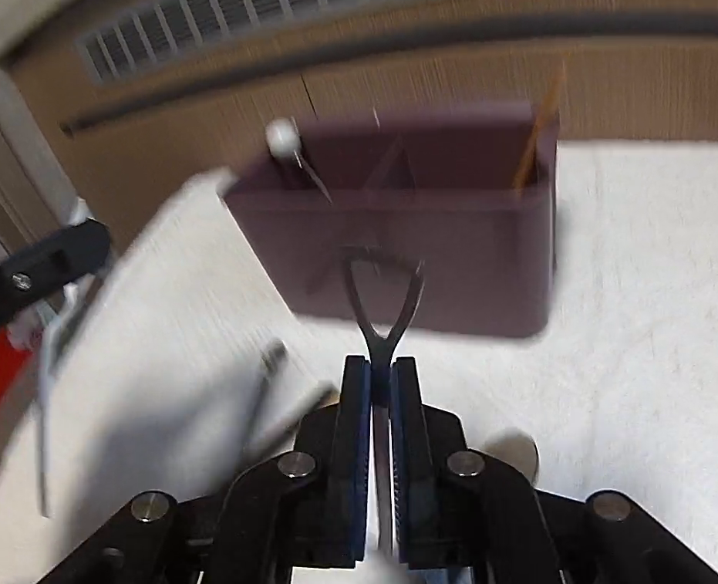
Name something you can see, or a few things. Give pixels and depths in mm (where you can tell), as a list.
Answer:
- loop handle (382, 295): 271 mm
- wooden chopstick (530, 150)
- spoon (517, 453)
- maroon utensil caddy (421, 248): 233 mm
- white-knobbed utensil (284, 138): 289 mm

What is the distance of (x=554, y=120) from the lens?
8.74 inches

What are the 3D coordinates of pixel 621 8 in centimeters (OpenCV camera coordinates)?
(20.5, -21.7, 27.9)

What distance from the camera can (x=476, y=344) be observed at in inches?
10.68

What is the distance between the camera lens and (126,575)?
0.057 m

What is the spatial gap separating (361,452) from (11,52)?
0.780 metres

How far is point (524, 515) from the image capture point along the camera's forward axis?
68 mm

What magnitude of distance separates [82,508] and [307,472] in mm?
281

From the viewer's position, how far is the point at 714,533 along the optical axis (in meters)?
0.149

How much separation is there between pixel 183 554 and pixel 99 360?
13.72 inches

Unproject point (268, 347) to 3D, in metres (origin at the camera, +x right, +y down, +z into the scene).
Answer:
(-0.061, 0.038, 0.319)

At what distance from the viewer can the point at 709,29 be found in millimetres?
260

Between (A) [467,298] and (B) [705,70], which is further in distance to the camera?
(B) [705,70]

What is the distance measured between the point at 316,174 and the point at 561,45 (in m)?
0.229

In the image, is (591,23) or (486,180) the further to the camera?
(591,23)

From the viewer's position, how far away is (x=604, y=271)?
10.78 inches

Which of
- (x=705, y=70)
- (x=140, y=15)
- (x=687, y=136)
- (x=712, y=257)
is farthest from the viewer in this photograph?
(x=140, y=15)

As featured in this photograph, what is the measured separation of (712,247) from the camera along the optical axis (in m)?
0.252
